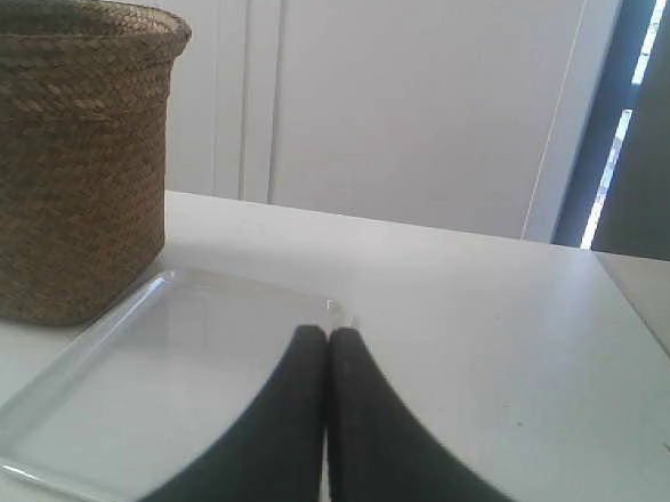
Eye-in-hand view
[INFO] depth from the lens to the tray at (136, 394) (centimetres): 40.1
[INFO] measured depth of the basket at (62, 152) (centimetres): 38.2
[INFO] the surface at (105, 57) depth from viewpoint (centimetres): 37.3
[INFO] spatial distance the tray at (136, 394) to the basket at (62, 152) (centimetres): 17.5
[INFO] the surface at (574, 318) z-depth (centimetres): 54.2
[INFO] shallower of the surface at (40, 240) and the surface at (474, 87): surface at (40, 240)
